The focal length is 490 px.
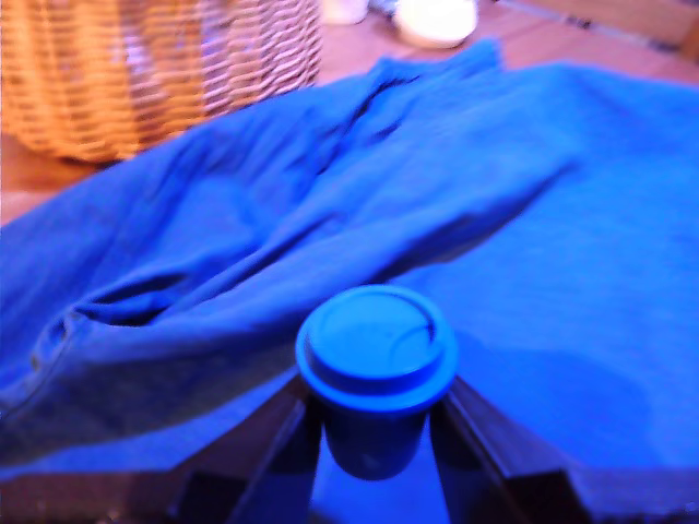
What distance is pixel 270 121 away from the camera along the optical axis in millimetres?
286

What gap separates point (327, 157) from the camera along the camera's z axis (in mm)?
309

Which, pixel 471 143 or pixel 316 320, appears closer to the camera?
pixel 316 320

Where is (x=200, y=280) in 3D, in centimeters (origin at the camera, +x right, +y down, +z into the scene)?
(-6.3, 0.6, 20.5)

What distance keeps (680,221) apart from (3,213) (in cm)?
39.3

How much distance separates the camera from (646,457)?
0.621 ft

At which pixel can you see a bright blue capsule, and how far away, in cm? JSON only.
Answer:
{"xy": [376, 366], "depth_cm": 9.2}

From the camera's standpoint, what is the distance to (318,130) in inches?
11.88

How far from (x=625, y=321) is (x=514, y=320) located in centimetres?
5.5

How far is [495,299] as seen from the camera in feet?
0.81

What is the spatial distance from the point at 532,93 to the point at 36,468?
1.067ft

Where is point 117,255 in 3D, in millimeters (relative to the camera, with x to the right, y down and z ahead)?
(-105, -5, 221)

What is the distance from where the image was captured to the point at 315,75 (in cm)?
34.6

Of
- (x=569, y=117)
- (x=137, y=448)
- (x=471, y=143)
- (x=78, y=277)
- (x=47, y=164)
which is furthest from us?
(x=569, y=117)

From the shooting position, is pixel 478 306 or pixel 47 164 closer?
pixel 478 306

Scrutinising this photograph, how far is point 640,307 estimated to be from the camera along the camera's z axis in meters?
0.25

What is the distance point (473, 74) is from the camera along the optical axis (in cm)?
37.1

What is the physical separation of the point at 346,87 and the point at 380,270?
0.18 metres
